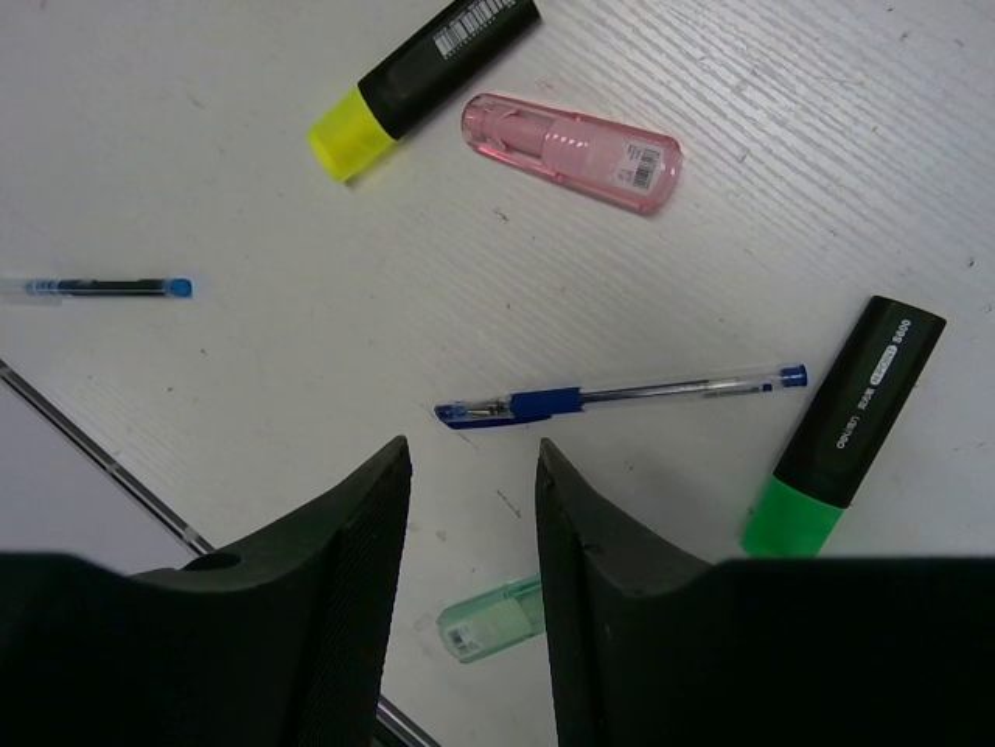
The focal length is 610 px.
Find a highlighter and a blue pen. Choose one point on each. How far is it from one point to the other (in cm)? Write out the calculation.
Highlighter: pixel (471, 31), depth ≈ 22.4 cm
Blue pen: pixel (520, 408), depth ≈ 25.5 cm
Offset across the image ≈ 14.2 cm
Depth offset = 25.5 - 22.4 = 3.1 cm
Total distance = √(offset across the image² + depth offset²) = √(14.2² + 3.1²) = 14.5 cm
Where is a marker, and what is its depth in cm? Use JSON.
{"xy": [150, 287], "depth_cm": 31.2}
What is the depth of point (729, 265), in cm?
22.3
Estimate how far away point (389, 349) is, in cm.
27.9
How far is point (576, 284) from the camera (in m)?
0.244
